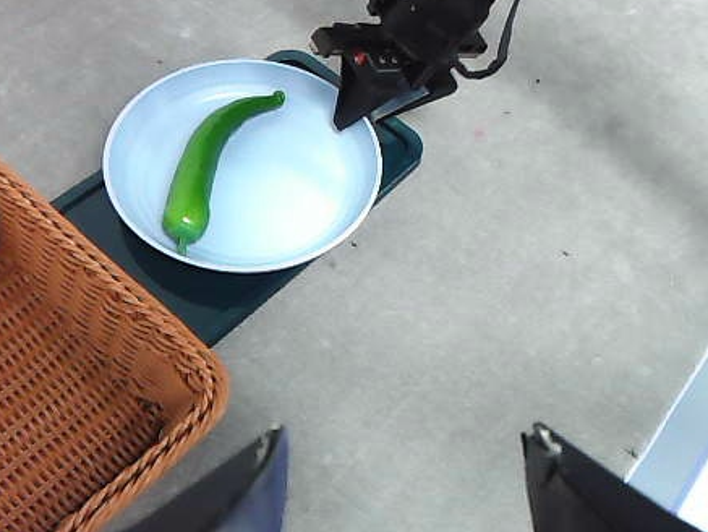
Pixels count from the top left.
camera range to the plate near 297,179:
0.578 m
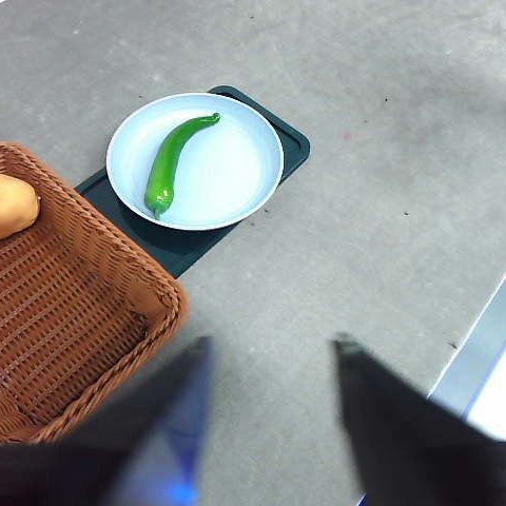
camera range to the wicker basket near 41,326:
0.461 m
